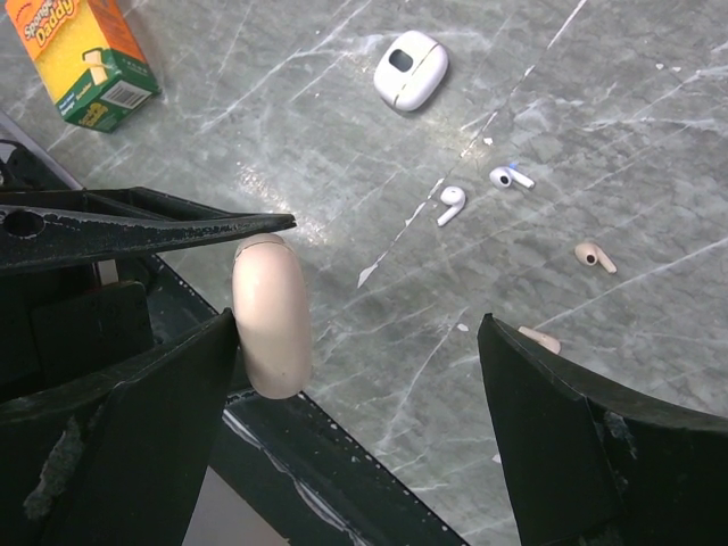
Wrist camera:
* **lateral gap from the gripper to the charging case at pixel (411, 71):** right by 0.031 m
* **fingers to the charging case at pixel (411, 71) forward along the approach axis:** 0.234 m
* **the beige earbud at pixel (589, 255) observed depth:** 0.311 m
